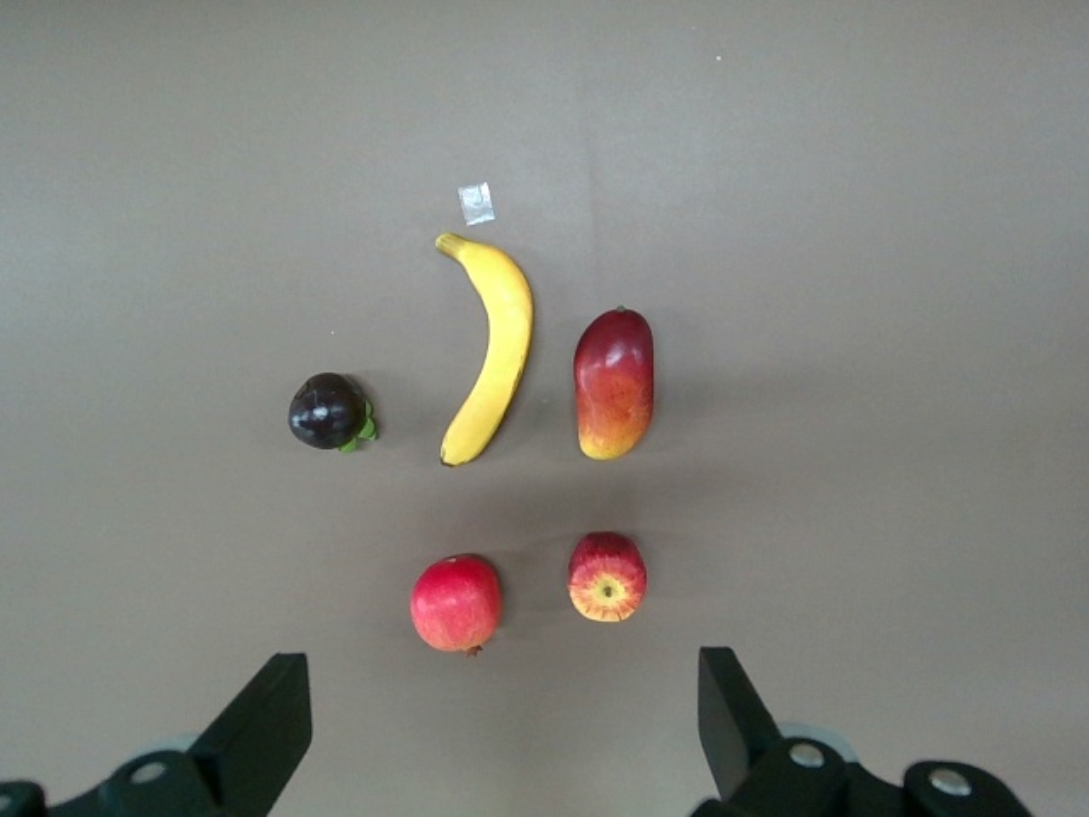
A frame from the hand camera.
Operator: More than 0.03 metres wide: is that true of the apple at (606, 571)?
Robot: Yes
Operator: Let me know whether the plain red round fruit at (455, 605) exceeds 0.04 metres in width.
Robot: Yes
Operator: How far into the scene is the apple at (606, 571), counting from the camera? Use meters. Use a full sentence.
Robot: The image puts the apple at (606, 571) at a depth of 0.542 metres.
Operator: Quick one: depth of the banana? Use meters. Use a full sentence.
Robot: The camera sees the banana at a depth of 0.521 metres.
